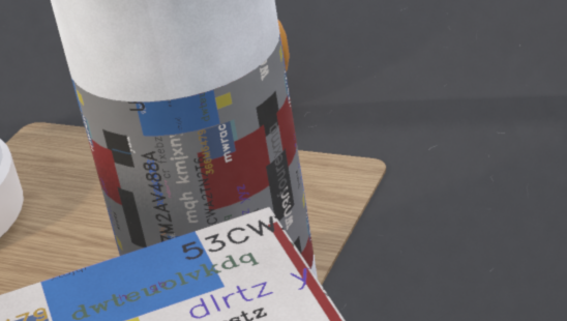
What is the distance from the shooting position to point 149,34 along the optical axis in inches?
16.26

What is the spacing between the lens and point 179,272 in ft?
1.04

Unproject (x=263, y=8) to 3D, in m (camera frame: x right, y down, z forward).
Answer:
(-0.008, -0.059, 0.437)

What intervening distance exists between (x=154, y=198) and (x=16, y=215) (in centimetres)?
22.0

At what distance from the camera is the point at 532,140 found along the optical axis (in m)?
0.66

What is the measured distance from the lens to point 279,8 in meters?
0.85

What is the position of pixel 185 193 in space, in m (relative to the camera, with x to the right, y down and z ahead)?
(-0.039, 0.013, 0.451)

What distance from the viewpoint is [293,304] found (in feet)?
0.98

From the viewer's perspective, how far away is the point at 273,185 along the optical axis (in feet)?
1.54

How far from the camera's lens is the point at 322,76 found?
2.474 feet

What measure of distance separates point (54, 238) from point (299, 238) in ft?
0.64

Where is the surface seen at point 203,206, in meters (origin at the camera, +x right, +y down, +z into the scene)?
(-0.033, 0.019, 0.455)

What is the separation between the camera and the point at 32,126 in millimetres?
746

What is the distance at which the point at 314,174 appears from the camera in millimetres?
652
